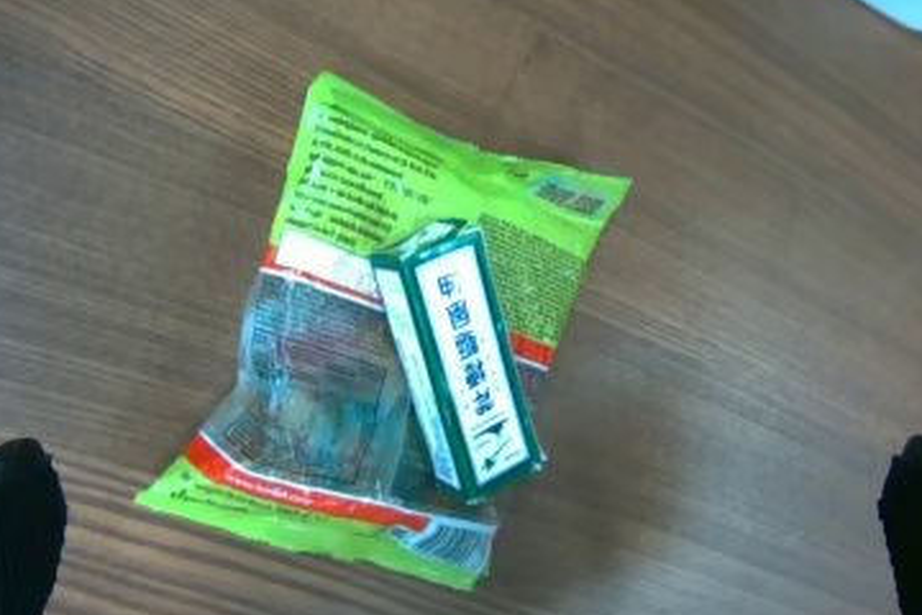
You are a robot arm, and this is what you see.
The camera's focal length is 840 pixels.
**Question:** How far forward must the end effector still travel before its fingertips draw level with the green packet at x=303, y=470 (centimetres)?
**Answer:** 14.0 cm

**Question:** find the forward offset of the green box at x=434, y=275 from the fingertips along the gripper's pointing direction
[centimetres]
**Answer:** 17.2 cm

**Question:** For alignment with the green packet at x=303, y=470, would you move the gripper left or right?
**Answer:** left

**Question:** what sideways move puts the gripper in line with the green box at x=434, y=275 (centimetres)?
**Answer:** 1.5 cm to the left

